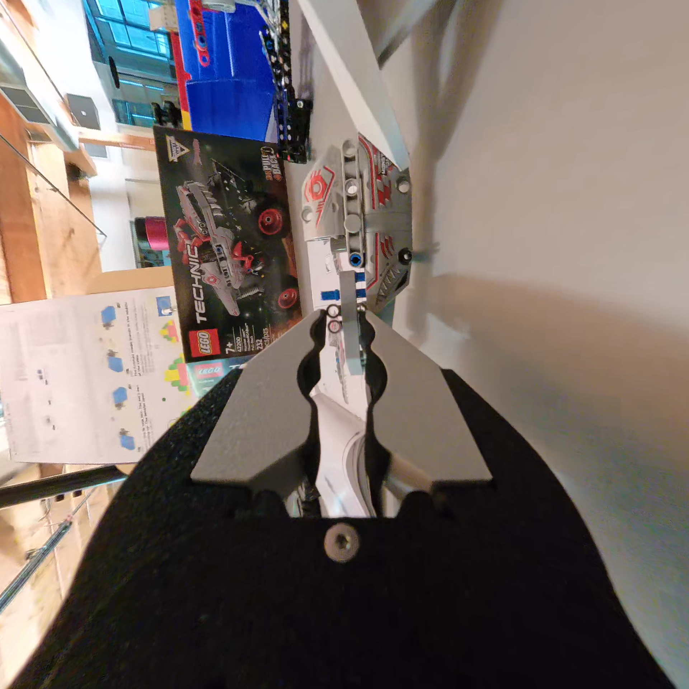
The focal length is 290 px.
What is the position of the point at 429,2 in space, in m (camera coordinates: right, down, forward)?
(0.032, -0.129, 0.109)

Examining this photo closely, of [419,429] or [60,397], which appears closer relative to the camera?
[419,429]

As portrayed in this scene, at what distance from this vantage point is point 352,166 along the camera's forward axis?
0.432 feet

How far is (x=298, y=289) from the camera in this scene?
375 millimetres

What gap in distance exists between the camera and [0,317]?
504 millimetres

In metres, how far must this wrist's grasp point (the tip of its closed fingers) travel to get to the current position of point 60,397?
0.602

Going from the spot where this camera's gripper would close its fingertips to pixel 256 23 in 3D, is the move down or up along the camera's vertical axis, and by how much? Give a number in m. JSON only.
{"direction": "up", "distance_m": 0.364}

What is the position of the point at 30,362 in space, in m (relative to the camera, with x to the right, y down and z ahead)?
(-0.542, 0.031, 0.499)

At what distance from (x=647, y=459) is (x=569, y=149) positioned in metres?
0.089

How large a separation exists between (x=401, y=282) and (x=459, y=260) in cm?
3.1

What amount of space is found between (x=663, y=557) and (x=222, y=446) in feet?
0.386

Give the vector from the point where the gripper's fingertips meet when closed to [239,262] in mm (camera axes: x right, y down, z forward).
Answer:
(-126, -84, 193)

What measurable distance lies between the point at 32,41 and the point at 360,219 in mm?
7632

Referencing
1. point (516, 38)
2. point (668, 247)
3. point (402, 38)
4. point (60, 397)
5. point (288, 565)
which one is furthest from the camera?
point (60, 397)

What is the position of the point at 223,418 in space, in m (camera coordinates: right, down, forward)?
(-0.033, 0.020, 0.078)

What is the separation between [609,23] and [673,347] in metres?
0.084

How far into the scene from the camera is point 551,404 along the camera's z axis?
0.098 metres

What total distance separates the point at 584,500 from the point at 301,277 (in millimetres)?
323

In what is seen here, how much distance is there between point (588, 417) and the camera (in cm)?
8.8

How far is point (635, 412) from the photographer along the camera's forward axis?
78 millimetres

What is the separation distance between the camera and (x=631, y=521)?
0.268 ft

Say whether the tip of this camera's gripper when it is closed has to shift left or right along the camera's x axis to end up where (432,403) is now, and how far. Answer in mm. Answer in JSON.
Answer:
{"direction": "right", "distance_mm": 26}

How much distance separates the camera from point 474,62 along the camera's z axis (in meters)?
0.109

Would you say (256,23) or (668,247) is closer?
(668,247)

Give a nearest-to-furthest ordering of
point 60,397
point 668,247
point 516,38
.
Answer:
point 668,247 → point 516,38 → point 60,397

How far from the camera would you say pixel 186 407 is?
0.470m

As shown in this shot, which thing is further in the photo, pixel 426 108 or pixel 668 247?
pixel 426 108
